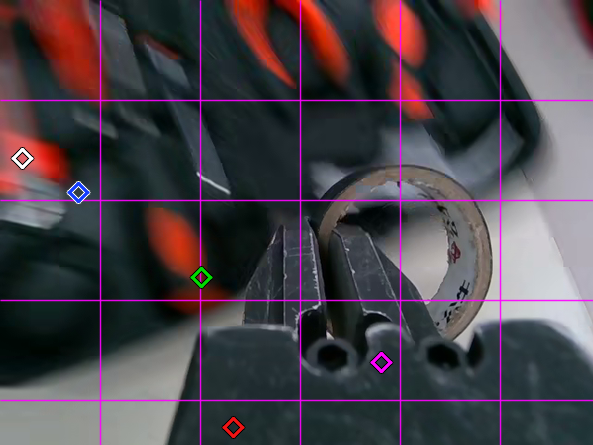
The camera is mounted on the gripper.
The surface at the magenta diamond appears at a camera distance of 4.9cm.
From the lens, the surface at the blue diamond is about 17.2cm away.
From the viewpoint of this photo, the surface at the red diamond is 4.1cm away.
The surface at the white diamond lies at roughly 17.3cm from the camera.
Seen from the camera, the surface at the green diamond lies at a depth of 16.4cm.
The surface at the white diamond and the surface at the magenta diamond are 19.4cm apart.
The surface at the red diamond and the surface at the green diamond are 12.8cm apart.
